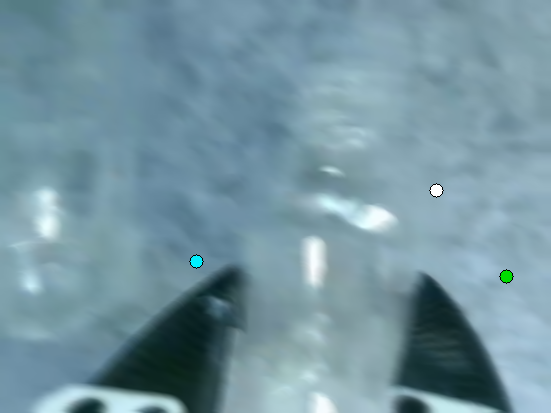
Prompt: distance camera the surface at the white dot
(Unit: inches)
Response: 4.3

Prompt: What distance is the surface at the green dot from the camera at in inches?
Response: 4.7

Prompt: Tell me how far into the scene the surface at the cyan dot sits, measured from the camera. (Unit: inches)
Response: 4.8

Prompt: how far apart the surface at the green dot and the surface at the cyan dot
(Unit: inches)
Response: 3.7

